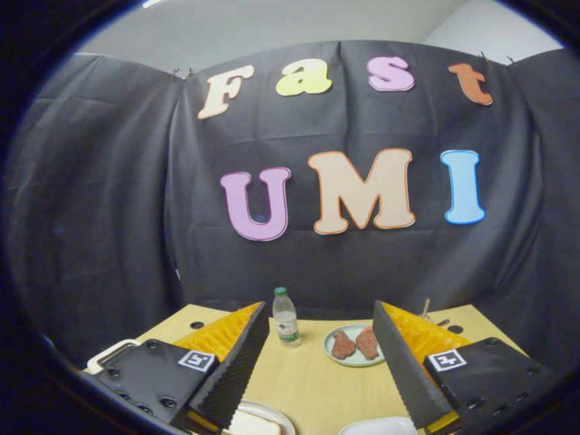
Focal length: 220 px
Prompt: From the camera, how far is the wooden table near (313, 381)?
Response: 37.6 centimetres

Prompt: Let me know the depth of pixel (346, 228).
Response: 72.0 centimetres

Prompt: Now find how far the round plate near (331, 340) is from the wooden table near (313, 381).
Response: 17.1 centimetres

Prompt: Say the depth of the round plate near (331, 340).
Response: 52.8 centimetres

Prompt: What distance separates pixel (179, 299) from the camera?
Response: 90.4 centimetres

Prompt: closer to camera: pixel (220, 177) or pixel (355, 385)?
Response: Pixel (355, 385)

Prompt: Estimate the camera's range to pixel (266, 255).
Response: 81.8 centimetres

